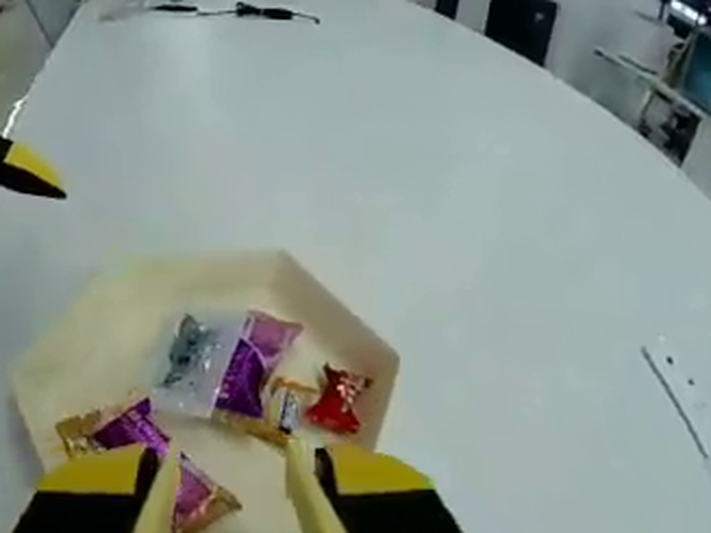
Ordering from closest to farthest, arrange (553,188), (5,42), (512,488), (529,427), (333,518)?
(333,518), (512,488), (529,427), (553,188), (5,42)

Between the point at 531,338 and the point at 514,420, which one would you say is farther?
the point at 531,338

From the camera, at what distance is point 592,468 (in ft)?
0.89

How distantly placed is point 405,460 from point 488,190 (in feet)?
1.14

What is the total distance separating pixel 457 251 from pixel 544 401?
0.16 metres

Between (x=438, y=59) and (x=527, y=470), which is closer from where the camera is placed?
(x=527, y=470)

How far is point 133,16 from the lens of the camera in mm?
904

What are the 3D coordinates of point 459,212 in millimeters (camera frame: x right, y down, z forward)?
(109, -54, 462)

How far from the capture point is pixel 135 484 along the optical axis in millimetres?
78

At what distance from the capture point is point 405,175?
497 millimetres

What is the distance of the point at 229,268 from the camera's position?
304 millimetres

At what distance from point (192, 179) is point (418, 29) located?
38.48 inches

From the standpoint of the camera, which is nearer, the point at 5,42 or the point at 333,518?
the point at 333,518

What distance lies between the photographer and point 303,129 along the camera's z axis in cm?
53.5

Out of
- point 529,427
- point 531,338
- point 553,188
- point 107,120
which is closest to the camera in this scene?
point 529,427

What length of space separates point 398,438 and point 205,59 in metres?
0.68

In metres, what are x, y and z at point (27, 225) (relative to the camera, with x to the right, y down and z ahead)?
(-0.282, -0.035, 0.323)

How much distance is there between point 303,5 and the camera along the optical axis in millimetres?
1139

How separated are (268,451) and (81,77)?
651 millimetres

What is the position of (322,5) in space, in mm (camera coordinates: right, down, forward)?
(-58, -761, 1192)

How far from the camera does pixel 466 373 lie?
312mm

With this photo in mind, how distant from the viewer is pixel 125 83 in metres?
0.57

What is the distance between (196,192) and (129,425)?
251 millimetres
